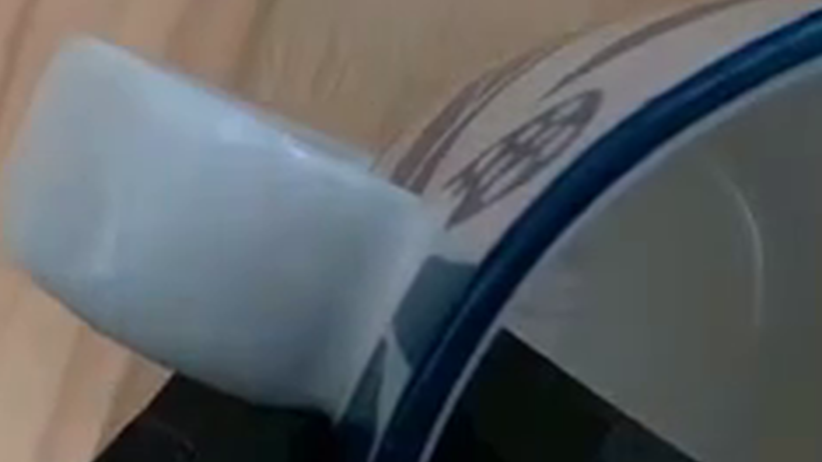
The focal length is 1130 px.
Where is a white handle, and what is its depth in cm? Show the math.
Pixel: (222, 236)
Edges: (152, 359), (258, 112)
Size in the image = √((258 - 152)² + (359 - 112)²) = 269 px
Actual size ≈ 2.0 cm
Distance = focal length × actual size / size in the image = 1130 × 2.0 / 269 = 8.4 cm
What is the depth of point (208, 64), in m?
0.311
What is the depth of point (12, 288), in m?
0.308
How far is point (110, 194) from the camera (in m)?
0.085
